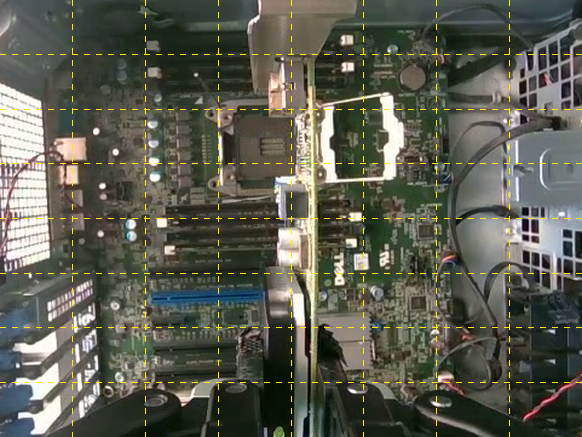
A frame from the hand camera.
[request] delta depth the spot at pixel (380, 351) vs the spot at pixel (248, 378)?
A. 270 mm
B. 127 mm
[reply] A
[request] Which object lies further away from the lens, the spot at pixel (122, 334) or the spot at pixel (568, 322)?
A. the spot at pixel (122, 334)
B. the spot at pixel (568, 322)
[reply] A
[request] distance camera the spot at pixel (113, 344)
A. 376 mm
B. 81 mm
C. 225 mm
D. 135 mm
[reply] A
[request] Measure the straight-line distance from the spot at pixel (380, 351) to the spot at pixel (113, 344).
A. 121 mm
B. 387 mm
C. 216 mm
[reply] C
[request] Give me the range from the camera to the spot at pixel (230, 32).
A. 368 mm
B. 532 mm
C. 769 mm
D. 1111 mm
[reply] A
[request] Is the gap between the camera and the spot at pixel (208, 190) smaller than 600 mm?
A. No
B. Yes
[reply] B
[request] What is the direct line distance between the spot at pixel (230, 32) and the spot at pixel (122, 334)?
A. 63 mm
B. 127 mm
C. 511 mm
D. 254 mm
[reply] D
